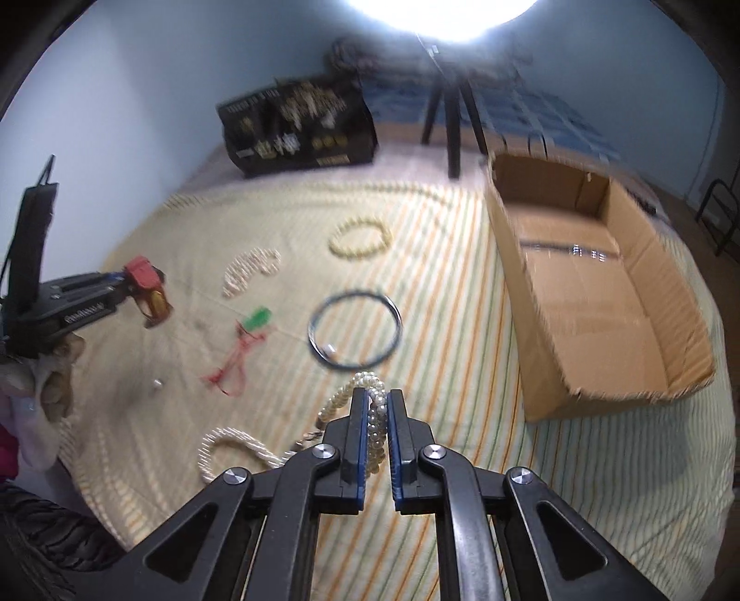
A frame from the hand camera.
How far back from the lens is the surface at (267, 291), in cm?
~25.4 cm
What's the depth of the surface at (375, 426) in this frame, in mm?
~116 mm
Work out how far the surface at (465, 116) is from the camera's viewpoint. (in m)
~0.534 m
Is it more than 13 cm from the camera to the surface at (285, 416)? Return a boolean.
True
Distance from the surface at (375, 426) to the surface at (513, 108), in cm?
~94.5 cm
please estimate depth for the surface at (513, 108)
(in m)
~0.602 m
